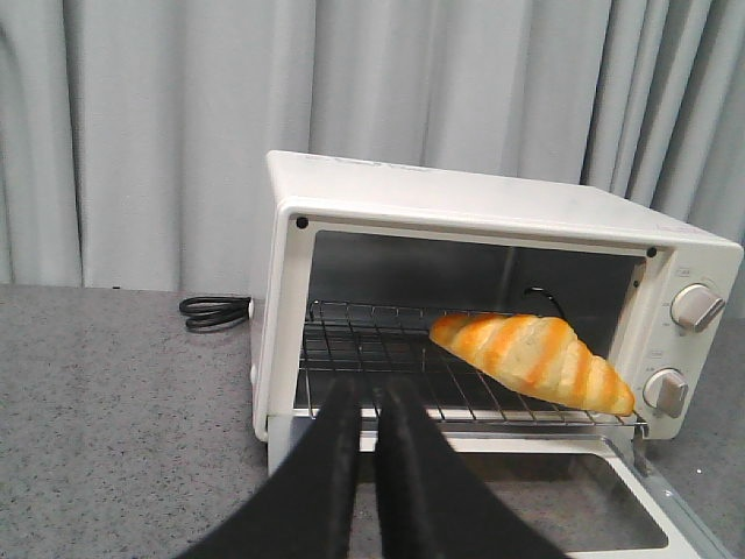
how long is the bread actually, not in the image
Roughly is fine. I make the bread about 6 inches.
Would the bread make it through a 6 inches-wide passage? yes
I'd like the distance from the camera to the oven. Roughly is fine. Close to 15 inches.
Could you work out the distance between the oven near column 370, row 230 and the bread near column 537, row 355? Roughly is fine. Around 6 inches.
